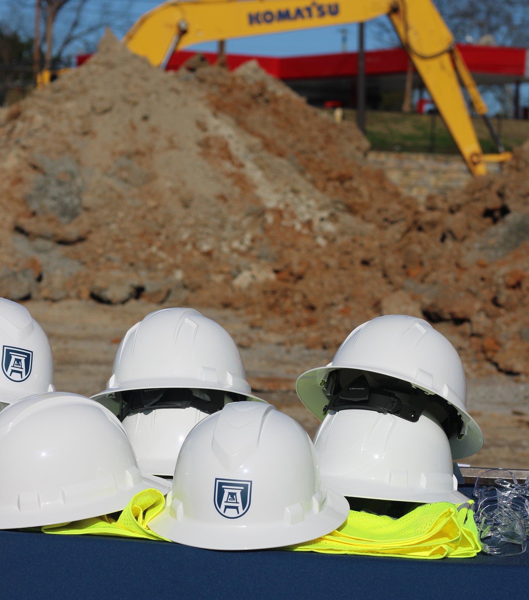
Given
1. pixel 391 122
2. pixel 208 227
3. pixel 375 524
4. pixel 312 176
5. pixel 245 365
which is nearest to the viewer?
pixel 375 524

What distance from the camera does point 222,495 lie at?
2.85 m

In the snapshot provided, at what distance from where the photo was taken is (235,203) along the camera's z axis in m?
15.1

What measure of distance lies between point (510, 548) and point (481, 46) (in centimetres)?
3131

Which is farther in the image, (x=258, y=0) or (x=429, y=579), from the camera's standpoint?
(x=258, y=0)

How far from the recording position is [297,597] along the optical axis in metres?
2.63

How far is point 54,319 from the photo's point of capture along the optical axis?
38.5 feet

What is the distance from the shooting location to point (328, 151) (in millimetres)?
18906

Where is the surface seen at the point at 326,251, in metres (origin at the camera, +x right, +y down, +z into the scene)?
(1.20, -0.94, 14.29)

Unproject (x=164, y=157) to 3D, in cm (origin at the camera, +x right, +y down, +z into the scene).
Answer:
(-209, -297, 1548)

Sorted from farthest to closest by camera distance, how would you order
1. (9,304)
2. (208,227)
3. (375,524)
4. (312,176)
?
1. (312,176)
2. (208,227)
3. (9,304)
4. (375,524)

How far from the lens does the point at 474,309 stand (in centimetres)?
1067

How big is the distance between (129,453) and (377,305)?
8.78 m

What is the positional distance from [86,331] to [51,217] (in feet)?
11.3

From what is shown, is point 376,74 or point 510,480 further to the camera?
point 376,74

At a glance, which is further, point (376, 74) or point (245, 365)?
point (376, 74)

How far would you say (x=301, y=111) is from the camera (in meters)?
19.8

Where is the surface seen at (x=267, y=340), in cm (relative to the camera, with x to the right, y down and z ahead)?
(4, 60, 1112)

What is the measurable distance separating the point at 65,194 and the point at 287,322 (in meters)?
5.30

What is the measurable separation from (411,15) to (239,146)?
15.4ft

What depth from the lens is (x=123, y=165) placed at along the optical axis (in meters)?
15.0

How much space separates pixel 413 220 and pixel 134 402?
1205 centimetres

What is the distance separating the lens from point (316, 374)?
13.1 feet
